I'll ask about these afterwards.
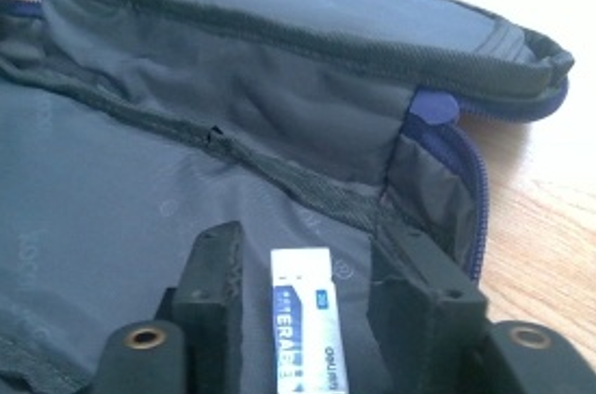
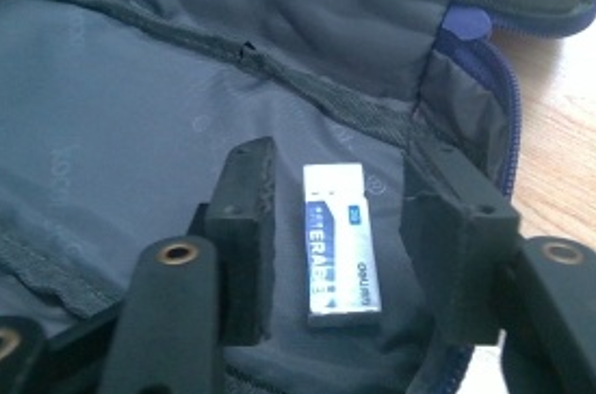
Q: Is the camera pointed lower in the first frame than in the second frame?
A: no
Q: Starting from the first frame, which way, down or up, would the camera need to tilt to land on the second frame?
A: down
